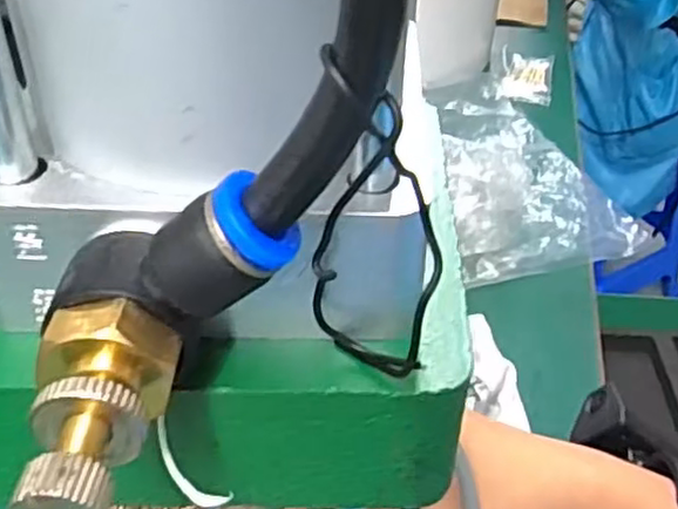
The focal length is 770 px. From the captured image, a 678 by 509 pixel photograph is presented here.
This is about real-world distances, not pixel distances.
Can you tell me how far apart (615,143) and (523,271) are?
2.464 feet

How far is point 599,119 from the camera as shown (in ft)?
4.022

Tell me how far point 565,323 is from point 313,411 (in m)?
0.459

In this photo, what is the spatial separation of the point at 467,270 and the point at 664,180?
0.900 meters

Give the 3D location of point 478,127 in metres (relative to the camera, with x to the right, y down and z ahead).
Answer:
(0.133, -0.122, 0.714)

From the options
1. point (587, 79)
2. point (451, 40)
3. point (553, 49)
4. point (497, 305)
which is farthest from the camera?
point (587, 79)

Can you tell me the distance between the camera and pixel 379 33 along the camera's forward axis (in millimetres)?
86

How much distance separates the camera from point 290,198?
100 millimetres

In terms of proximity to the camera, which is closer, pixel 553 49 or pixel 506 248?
pixel 506 248

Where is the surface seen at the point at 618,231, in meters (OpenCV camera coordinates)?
(0.232, -0.020, 0.625)

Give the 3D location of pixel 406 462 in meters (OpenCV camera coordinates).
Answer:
(0.012, 0.036, 0.137)

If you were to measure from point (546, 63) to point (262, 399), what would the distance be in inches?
30.78

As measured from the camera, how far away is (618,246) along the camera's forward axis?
0.611 m

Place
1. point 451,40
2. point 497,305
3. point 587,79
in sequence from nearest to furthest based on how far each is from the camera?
1. point 497,305
2. point 451,40
3. point 587,79

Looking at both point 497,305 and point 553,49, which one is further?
point 553,49

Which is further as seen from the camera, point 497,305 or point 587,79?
point 587,79

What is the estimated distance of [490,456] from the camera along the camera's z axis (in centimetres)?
26.4

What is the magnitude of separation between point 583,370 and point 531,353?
0.122 ft

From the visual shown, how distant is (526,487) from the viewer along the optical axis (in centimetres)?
26.8

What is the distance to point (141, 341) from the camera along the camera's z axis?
0.105 meters

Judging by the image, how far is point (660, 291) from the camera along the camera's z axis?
5.078ft

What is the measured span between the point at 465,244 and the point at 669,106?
805mm

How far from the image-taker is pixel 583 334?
1.774ft
